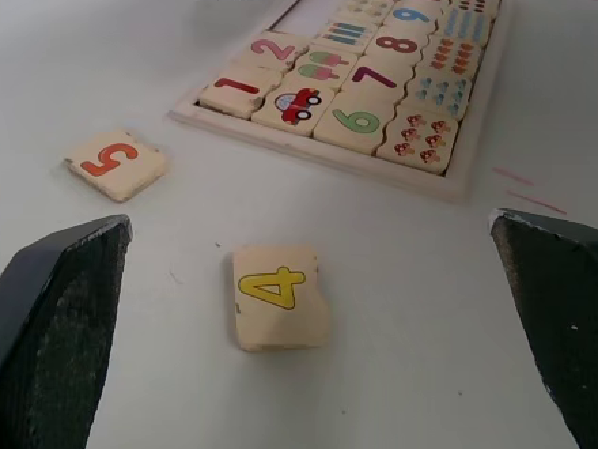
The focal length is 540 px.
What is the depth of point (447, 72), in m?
0.264
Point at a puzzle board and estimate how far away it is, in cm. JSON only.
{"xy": [378, 94], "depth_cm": 24.8}
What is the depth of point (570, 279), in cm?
7.8
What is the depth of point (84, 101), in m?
0.250
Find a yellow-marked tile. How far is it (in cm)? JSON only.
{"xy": [354, 121], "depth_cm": 23.3}
